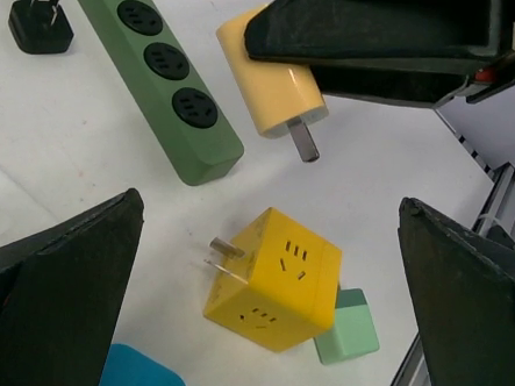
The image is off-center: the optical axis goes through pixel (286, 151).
**Estimate the plug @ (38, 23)'s position minus the fingertip point, component-wise along the camera axes x right, y down, z forward, in millimeters.**
-165, -106, 161

**To reach the green power strip, what x, y, z offset in millimeters should be added to the fingertip position? Axes are the camera's: x right, y down, z forward.**
-61, -32, 177

